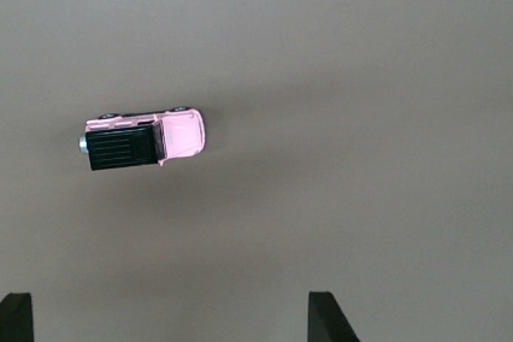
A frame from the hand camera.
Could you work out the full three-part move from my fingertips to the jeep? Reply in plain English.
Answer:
About 1.9 inches to the left, 0.7 inches up and 12.5 inches forward.
